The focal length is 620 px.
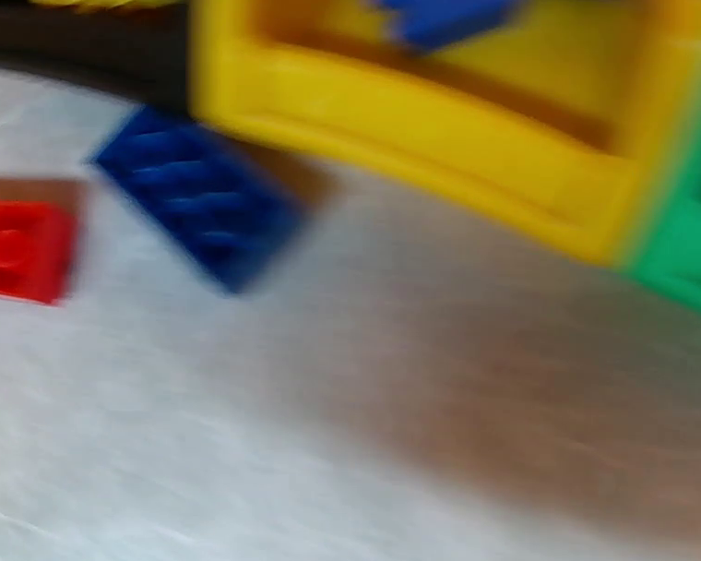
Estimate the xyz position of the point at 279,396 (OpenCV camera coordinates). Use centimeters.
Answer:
(-2.1, 3.5, 18.3)

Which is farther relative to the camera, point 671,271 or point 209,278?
point 209,278

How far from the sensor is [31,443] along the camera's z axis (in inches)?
7.43

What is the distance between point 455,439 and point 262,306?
7.1 centimetres

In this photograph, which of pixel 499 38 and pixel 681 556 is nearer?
pixel 681 556

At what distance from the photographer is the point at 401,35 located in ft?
0.603

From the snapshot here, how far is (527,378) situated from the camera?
17.6cm

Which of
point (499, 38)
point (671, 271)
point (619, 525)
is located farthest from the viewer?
point (499, 38)

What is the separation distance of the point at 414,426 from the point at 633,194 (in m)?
0.090

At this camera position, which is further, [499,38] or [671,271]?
[499,38]

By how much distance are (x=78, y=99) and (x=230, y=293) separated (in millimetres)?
110

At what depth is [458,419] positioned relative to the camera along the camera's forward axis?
176 mm

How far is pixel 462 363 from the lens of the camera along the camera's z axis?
7.05 inches

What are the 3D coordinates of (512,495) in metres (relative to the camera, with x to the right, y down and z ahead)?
(0.049, 0.062, 0.169)

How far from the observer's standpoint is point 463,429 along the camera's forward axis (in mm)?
175

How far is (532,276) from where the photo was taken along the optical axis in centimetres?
18.2

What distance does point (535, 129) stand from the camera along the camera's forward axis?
0.142 m

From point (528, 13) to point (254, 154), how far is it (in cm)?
10.9

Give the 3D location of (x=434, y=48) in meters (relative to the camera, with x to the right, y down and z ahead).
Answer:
(0.029, -0.075, 0.192)

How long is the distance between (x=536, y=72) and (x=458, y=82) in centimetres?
2.7

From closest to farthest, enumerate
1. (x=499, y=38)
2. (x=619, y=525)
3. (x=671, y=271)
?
(x=671, y=271), (x=619, y=525), (x=499, y=38)

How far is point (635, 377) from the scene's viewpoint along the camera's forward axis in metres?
0.172
